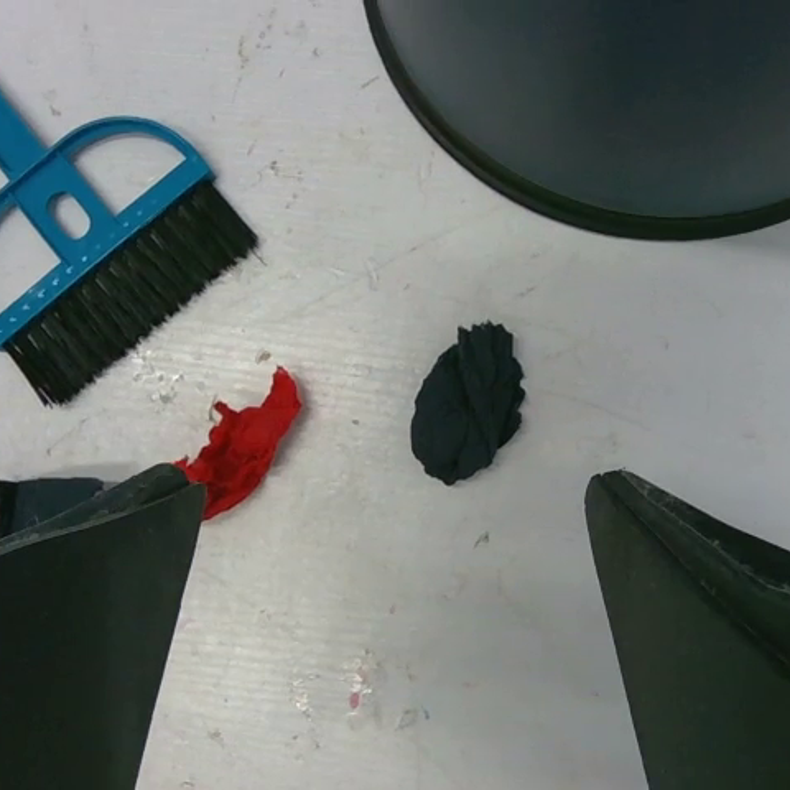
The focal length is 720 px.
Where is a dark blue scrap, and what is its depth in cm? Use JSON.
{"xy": [464, 423], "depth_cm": 25.5}
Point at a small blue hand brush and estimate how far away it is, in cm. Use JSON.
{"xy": [160, 247], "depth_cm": 27.5}
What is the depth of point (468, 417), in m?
0.255
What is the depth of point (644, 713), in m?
0.117
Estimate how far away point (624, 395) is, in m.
0.265
